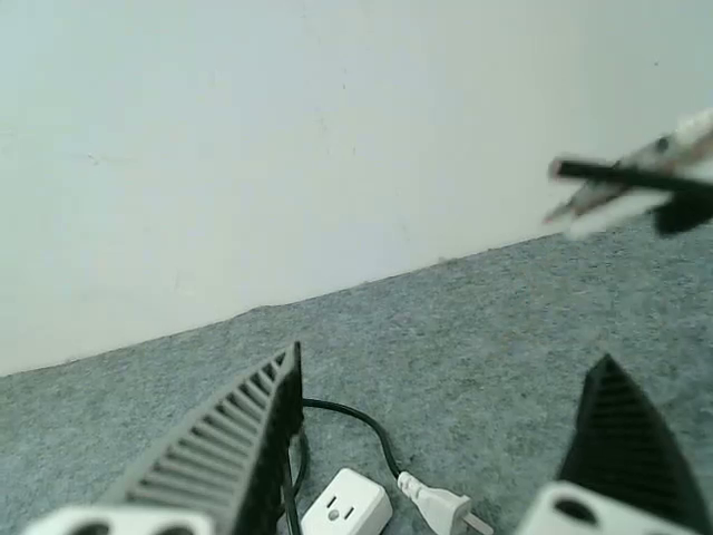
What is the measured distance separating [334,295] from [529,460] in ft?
0.835

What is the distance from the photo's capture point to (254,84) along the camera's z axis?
400 millimetres

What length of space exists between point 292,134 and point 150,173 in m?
0.124

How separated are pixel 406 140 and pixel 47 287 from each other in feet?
1.153

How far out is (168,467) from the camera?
8.3cm

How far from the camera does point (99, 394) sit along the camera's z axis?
416mm

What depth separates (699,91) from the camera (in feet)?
1.378

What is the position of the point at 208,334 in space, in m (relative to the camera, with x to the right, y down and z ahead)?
(-0.136, 0.060, 0.464)

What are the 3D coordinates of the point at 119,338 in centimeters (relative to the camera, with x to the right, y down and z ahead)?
(-23.2, 6.7, 49.5)

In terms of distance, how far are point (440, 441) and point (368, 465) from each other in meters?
0.043

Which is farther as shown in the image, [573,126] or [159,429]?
[573,126]

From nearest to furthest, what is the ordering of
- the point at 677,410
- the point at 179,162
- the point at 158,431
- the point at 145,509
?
the point at 145,509 → the point at 677,410 → the point at 158,431 → the point at 179,162

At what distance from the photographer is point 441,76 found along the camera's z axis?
40.6cm

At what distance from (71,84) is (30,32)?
0.043 metres

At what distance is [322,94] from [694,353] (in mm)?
317

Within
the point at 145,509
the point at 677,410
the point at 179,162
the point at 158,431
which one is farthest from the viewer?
the point at 179,162

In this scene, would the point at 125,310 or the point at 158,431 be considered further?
the point at 125,310

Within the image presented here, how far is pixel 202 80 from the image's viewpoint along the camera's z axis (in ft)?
1.298

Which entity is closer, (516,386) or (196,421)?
(196,421)

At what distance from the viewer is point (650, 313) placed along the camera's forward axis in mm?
343

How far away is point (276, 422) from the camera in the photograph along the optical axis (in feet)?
0.323

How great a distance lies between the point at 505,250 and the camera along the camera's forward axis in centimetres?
47.8

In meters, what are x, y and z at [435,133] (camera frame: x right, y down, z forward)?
(0.067, -0.116, 0.429)
